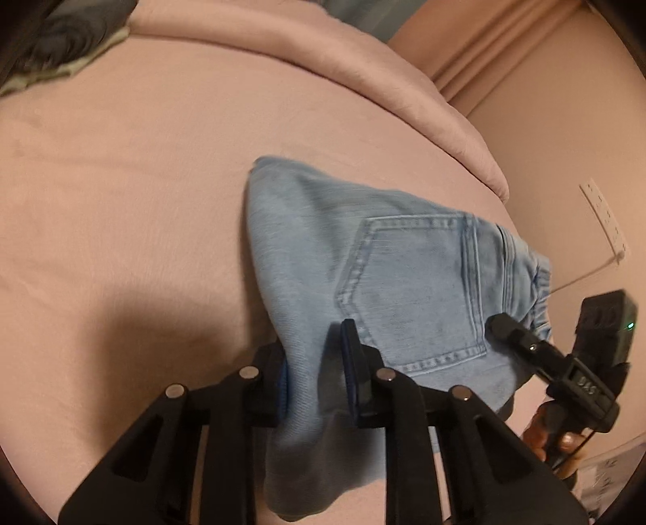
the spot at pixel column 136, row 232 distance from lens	0.113 meters.
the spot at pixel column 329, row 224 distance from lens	0.153 meters.
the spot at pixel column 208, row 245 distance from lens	0.135 meters.
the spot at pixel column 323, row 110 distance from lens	0.291 meters.
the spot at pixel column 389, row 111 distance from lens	0.430 meters.
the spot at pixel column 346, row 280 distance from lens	0.142 meters.
